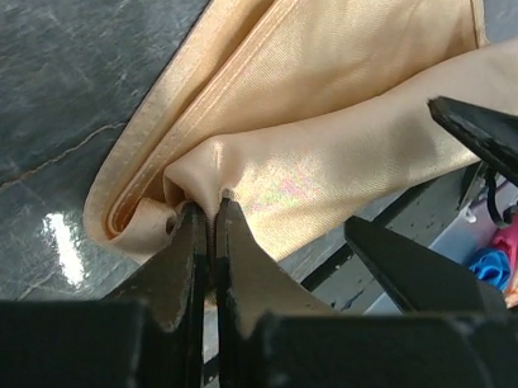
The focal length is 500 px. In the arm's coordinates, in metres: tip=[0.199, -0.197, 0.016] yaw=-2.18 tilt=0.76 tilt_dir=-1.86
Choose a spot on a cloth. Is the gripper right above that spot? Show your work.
Cloth: at (285, 109)
Spot straight below the gripper: (187, 190)
Error right in the image ~ 0.041 m
Error up in the image ~ 0.014 m
Image right, in the arm's axes = (cos(yaw), sin(yaw)) = (cos(-2.18), sin(-2.18)) = (-0.572, -0.820)
Image up, in the arm's axes = (-sin(yaw), cos(yaw)) = (0.820, -0.572)
Move = error right * image right + error up * image up = 0.041 * (-0.572, -0.820) + 0.014 * (0.820, -0.572) = (-0.012, -0.042) m
New position = tip + move = (0.199, -0.197) + (-0.012, -0.042) = (0.187, -0.239) m
Length of the move = sqrt((-0.012)**2 + (-0.042)**2) = 0.044 m
Lined up (within 0.02 m)? 0.044 >= 0.02, so no
